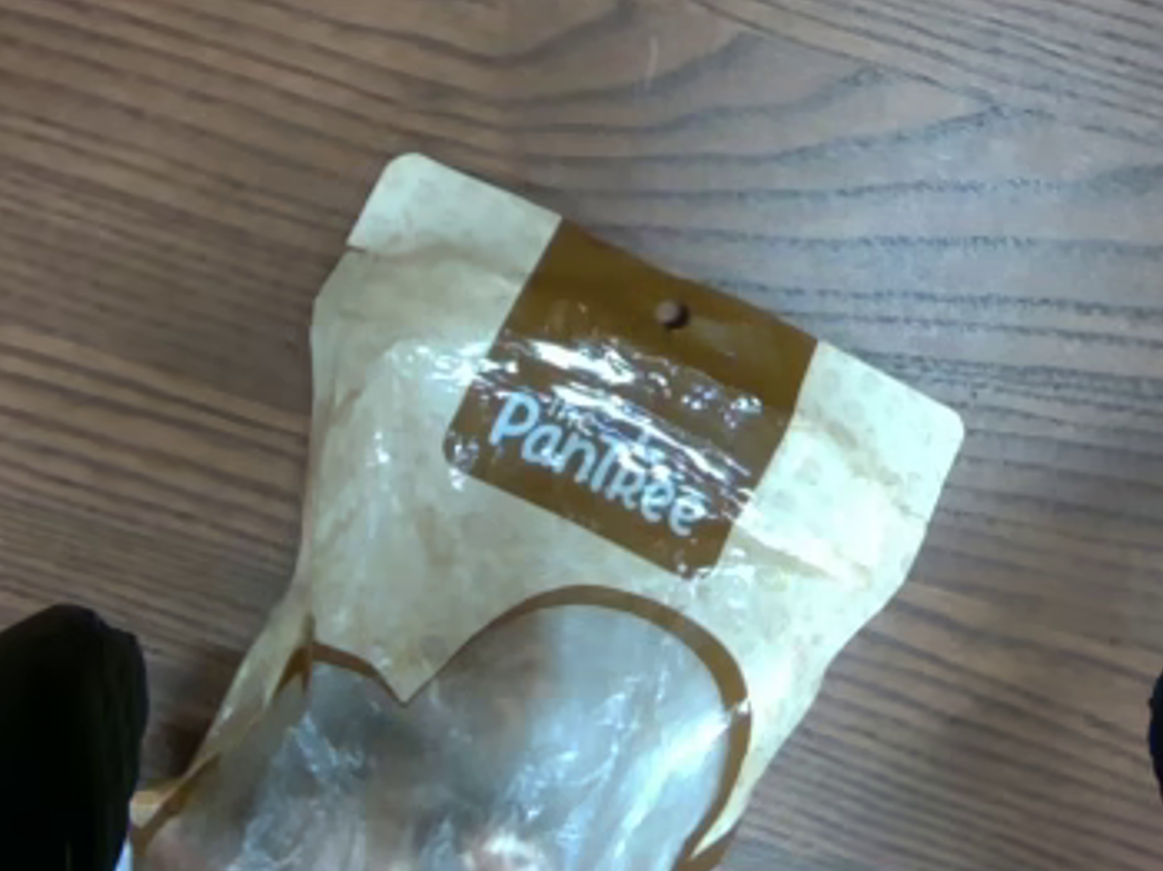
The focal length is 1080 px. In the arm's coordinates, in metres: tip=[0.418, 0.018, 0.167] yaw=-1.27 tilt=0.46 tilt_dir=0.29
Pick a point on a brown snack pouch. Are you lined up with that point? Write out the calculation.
Brown snack pouch: pixel (626, 480)
Going straight down, the gripper lands at: (628, 439)
Error right in the image ~ 0.000 m
Error up in the image ~ -0.009 m
Image right, in the arm's axes = (cos(yaw), sin(yaw)) = (cos(-1.27), sin(-1.27)) = (0.296, -0.955)
Image up, in the arm's axes = (-sin(yaw), cos(yaw)) = (0.955, 0.296)
Move = error right * image right + error up * image up = 0.000 * (0.296, -0.955) + (-0.009) * (0.955, 0.296) = (-0.009, -0.003) m
New position = tip + move = (0.418, 0.018) + (-0.009, -0.003) = (0.409, 0.015) m
Distance to move = sqrt((-0.009)**2 + (-0.003)**2) = 0.009 m
Lined up (within 0.02 m)? 0.009 < 0.02, so yes
